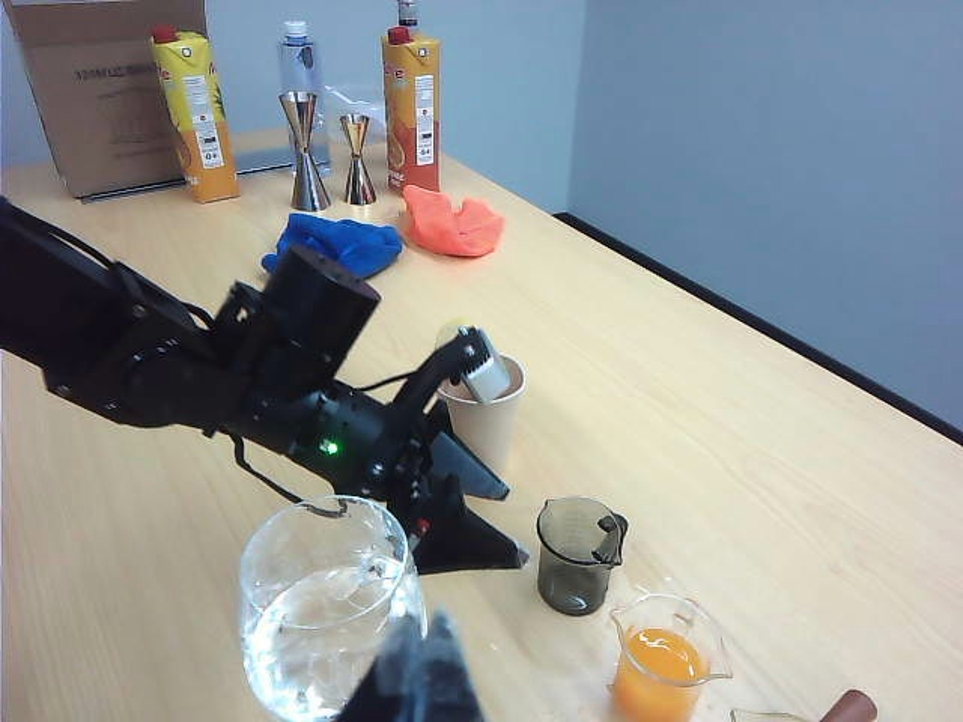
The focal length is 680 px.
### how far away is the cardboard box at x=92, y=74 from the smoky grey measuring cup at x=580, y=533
94.0 centimetres

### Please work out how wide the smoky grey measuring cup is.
5.4 centimetres

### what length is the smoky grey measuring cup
7.8 centimetres

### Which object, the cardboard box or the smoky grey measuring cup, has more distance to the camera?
the cardboard box

